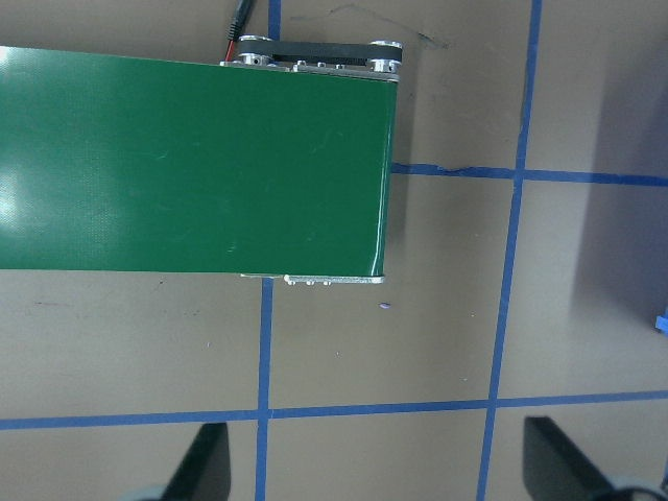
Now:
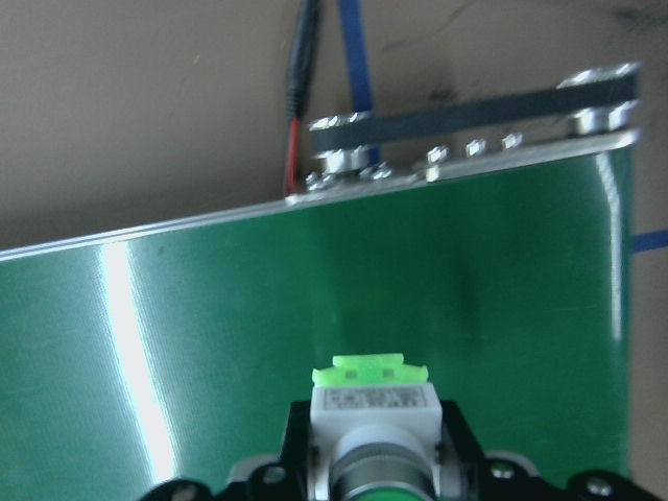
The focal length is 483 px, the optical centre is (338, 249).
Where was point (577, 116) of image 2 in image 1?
[373, 61]
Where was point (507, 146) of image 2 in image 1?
[337, 67]
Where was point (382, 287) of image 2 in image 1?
[259, 121]
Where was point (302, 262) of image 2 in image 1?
[220, 96]
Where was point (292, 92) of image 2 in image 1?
[234, 24]
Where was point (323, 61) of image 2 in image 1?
[255, 14]
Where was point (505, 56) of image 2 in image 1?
[357, 41]
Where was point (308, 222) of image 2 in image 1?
[228, 76]
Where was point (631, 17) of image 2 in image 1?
[426, 39]
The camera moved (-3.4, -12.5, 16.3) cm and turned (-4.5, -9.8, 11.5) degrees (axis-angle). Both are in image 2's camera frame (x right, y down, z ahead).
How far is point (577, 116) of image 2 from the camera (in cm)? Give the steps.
Same point in image 1: (373, 61)
Lens distortion: small
Corrected for the turn = (373, 61) rotated by (4.5, 9.8, -11.5) degrees = (415, -1)
Parallax in x = 415 - 577 = -162 px
Pixels from centre = 415 - 338 = 77 px
Depth = (focal length · move right - pixels from centre · move ahead) / parallax = (483 · (-3.4) - 77 · 16.3) / (-162) = (-1642.2 - 1255.1) / (-162) = -2897.3 / (-162) = 17.9 cm
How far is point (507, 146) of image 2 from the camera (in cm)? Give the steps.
Same point in image 1: (337, 67)
Lens distortion: small
Corrected for the turn = (337, 67) rotated by (4.5, 9.8, -11.5) degrees = (379, 16)
Parallax in y = 16 - 146 = -130 px
Pixels from centre = 16 - 249 = -233 px
Depth = (focal length · move down - pixels from centre · move ahead) / parallax = (483 · (-12.5) - (-233) · 16.3) / (-130) = (-6037.5 - (-3797.9)) / (-130) = -2239.6 / (-130) = 17.2 cm
